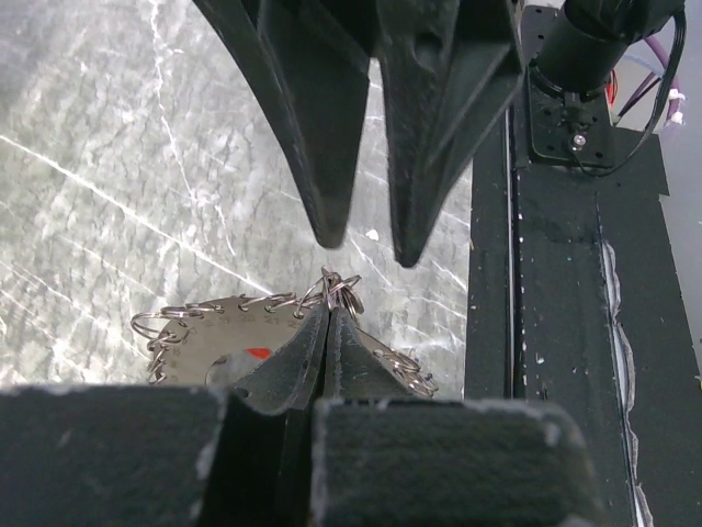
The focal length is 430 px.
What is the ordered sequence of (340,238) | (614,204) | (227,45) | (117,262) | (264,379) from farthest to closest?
1. (614,204)
2. (117,262)
3. (340,238)
4. (227,45)
5. (264,379)

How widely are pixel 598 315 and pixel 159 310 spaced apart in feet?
0.982

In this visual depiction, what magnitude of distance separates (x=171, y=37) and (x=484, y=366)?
0.404 meters

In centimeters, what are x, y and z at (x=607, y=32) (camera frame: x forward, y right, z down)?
(32.0, 19.4, -17.6)

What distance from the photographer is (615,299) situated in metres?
0.297

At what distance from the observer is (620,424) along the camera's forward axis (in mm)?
263

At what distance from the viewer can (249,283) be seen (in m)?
0.299

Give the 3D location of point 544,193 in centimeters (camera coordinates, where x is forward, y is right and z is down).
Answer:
(33.9, 15.5, -5.7)

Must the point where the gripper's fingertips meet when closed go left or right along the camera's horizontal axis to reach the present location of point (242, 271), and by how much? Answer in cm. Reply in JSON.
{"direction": "left", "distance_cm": 6.9}

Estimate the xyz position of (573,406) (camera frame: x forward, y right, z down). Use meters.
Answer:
(0.268, 0.141, 0.089)

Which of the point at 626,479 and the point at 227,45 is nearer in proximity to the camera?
the point at 227,45

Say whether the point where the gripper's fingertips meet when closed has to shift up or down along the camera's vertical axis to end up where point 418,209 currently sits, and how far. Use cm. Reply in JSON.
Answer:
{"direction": "up", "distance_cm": 3.6}

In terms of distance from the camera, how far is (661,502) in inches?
9.61

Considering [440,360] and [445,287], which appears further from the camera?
[445,287]

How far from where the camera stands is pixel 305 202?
158mm

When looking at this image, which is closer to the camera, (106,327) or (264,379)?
(264,379)

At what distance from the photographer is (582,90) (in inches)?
14.43

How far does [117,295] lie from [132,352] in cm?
4.3

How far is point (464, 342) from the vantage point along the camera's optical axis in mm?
287

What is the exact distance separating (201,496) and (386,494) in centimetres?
1.4

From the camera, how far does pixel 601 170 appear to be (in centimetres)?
34.7

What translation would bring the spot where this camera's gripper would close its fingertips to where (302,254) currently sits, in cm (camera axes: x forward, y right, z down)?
(16.1, -2.8, -2.6)

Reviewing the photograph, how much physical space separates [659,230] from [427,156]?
29.5cm

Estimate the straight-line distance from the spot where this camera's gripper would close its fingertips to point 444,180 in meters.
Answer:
0.061

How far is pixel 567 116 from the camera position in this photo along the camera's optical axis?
0.362 metres

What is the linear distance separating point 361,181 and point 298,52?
0.698 feet

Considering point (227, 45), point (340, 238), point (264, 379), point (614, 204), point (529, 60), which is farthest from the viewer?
point (529, 60)
